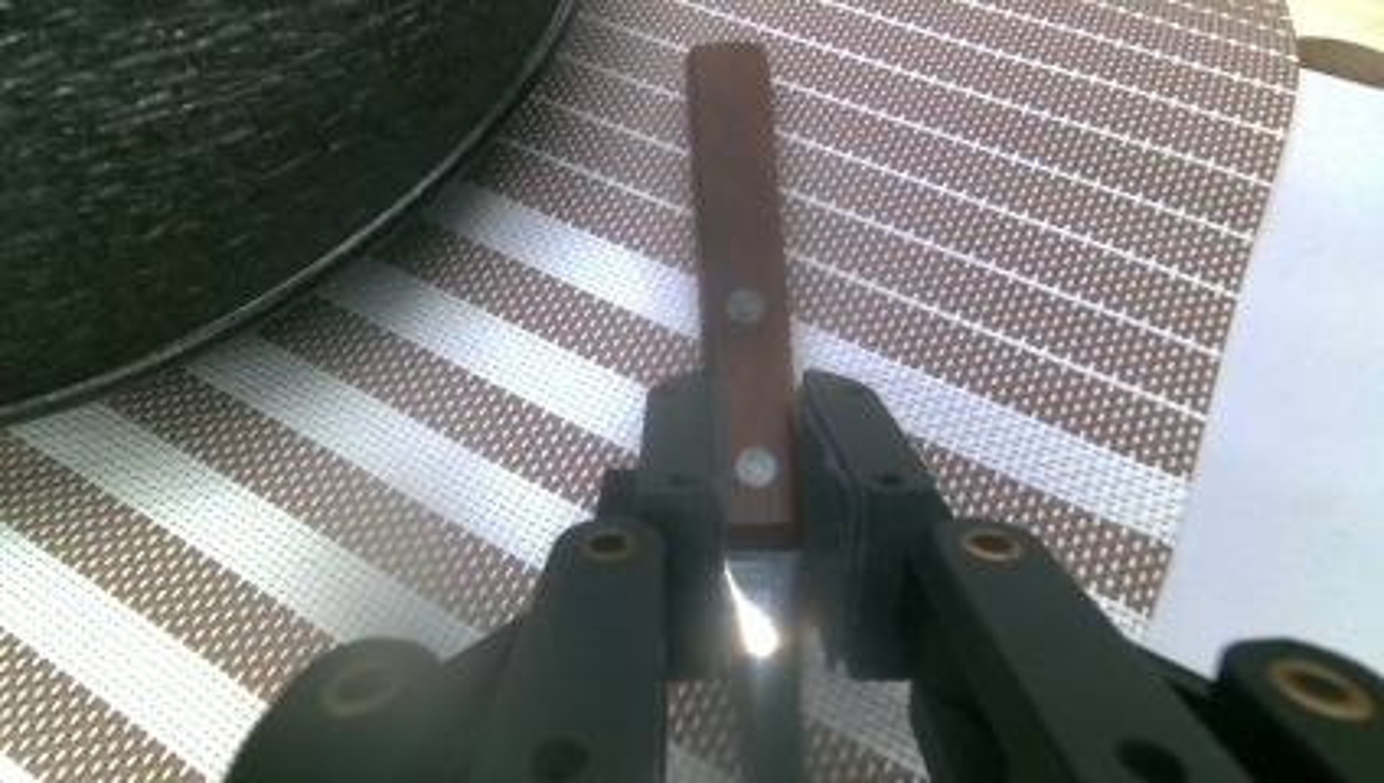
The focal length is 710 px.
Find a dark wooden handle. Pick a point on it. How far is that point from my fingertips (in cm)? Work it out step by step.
Where the fingertips would meet: pixel (747, 432), depth ≈ 11.2 cm
Dark wooden handle: pixel (745, 350), depth ≈ 9.5 cm
Ahead = object depth - fingertip depth = 9.5 - 11.2 = -1.7 cm
Right of the fingertips ≈ -0.2 cm
Down from the fingertips ≈ -1.2 cm
Total distance = √(ahead² + right² + down²) = √((-1.7)² + (-0.2)² + (-1.2)²) = 2.1 cm
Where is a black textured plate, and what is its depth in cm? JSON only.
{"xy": [233, 132], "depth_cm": 13.5}
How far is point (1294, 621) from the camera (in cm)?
9.8
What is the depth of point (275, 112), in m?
0.14
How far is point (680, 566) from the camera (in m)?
0.07
